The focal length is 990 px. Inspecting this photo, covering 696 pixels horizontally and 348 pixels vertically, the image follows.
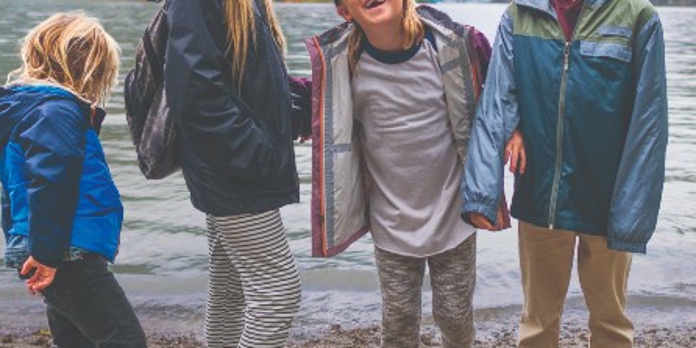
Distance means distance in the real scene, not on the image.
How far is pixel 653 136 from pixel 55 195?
2438mm

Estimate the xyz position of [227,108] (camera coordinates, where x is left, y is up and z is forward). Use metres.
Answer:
(0.47, 0.26, 3.90)

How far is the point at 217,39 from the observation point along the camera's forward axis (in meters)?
3.94

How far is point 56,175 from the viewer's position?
394cm

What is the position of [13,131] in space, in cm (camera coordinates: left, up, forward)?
(135, 17, 409)

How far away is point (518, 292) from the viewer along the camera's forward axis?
8.21m

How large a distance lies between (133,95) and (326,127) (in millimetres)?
828

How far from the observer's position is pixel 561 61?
4.23m

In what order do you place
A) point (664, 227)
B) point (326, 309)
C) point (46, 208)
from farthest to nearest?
1. point (664, 227)
2. point (326, 309)
3. point (46, 208)

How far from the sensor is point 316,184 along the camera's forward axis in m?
4.37

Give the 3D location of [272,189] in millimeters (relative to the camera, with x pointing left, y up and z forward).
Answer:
(308, -62, 4095)

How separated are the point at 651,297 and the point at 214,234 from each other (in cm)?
478

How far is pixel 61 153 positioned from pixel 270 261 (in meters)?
0.95

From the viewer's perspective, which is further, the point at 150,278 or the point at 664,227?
the point at 664,227

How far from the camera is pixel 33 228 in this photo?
13.0 feet

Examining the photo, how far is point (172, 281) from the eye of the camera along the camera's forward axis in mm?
8796

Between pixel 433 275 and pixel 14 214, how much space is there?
1.83m

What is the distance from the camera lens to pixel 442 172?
4.43 meters

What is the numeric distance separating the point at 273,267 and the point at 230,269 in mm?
409

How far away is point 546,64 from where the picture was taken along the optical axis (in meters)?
4.24

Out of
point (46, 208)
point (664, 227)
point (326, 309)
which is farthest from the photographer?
point (664, 227)

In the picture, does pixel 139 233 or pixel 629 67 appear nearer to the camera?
pixel 629 67

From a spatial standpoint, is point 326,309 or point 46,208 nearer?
point 46,208
